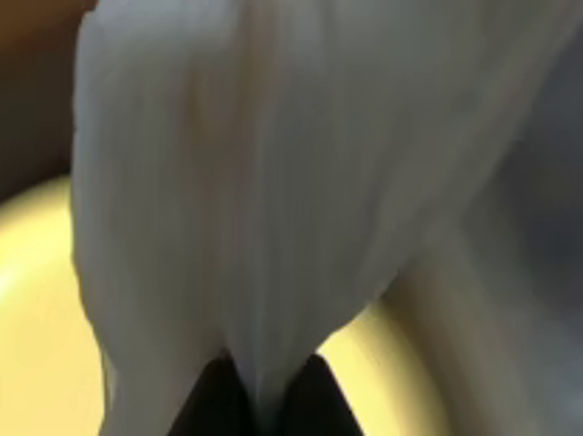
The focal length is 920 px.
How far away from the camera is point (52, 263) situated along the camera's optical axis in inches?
11.53

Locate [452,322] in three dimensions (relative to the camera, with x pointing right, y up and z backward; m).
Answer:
(0.045, -0.029, -0.266)

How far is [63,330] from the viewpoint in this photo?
0.967ft

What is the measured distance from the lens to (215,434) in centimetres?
7.8

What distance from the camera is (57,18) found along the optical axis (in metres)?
0.31

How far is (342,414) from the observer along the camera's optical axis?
0.274 feet

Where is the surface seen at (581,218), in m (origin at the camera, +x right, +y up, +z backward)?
(0.079, 0.001, -0.255)

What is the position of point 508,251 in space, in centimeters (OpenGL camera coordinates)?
(6.0, -0.9, -26.1)

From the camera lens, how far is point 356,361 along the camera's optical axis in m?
0.26

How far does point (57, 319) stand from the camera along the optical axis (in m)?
0.29

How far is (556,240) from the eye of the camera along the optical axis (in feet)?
0.84

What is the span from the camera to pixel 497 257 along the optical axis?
26.2cm
